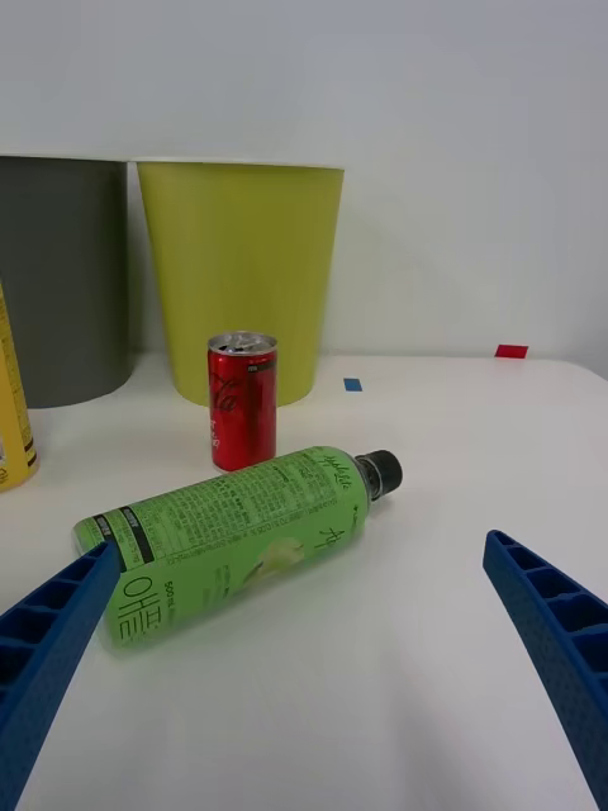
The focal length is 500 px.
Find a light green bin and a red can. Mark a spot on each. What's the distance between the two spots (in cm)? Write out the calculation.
Light green bin: pixel (215, 249), depth ≈ 42.3 cm
Red can: pixel (241, 375), depth ≈ 35.5 cm
Difference in the image plane ≈ 11.7 cm
Depth difference = 42.3 - 35.5 = 6.8 cm
Straight-line distance = sqrt(difference in the image plane^2 + depth difference^2) = sqrt(11.7^2 + 6.8^2) = 13.5 cm
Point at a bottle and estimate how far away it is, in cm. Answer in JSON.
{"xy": [177, 555], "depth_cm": 23.6}
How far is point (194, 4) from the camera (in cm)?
49.4
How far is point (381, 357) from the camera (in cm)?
67.0
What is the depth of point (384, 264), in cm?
62.8
